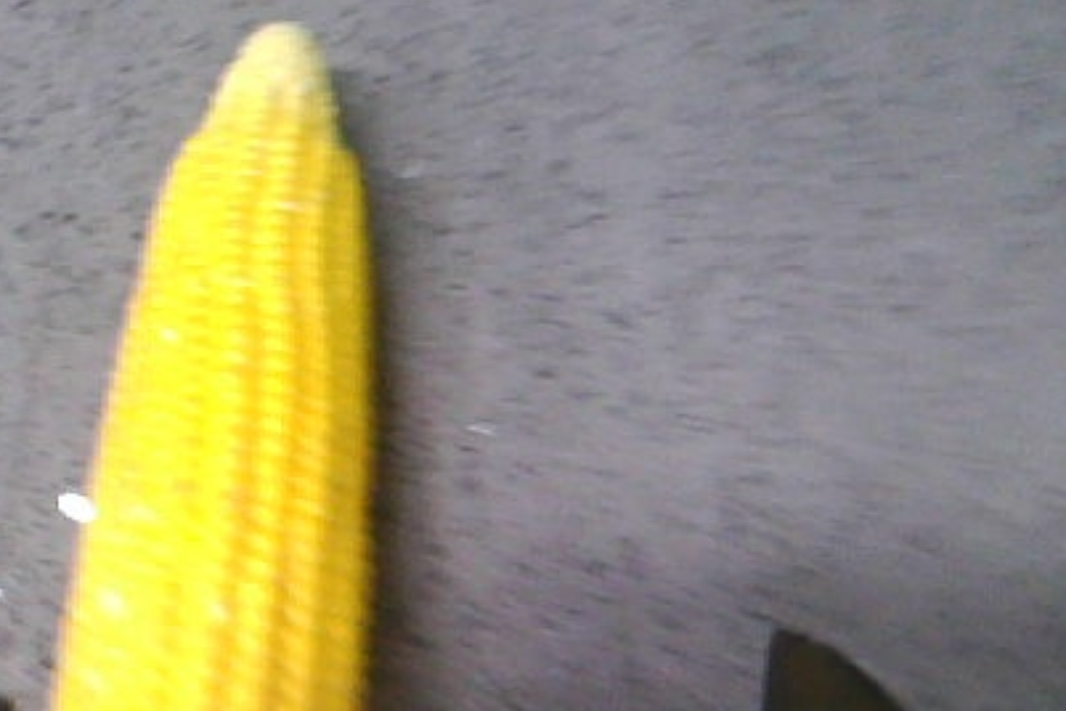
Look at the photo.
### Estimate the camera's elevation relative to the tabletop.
The camera is at 9.7 in.

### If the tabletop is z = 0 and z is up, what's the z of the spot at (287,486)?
Its height is 1.6 in.

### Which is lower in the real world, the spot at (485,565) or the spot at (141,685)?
It's the spot at (485,565).

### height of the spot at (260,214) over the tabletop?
It's 1.5 in up.

